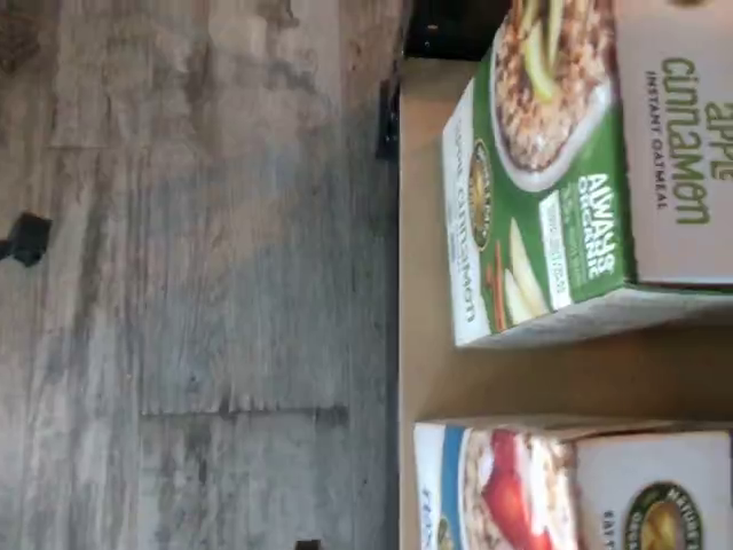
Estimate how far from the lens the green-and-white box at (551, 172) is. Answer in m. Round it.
0.23 m

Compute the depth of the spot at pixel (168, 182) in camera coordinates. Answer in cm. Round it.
47 cm

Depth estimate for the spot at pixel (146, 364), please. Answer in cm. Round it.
44 cm

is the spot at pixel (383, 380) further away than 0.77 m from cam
no

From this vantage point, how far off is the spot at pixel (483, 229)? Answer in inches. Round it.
12 in

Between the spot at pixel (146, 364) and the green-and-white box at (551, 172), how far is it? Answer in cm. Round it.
31 cm

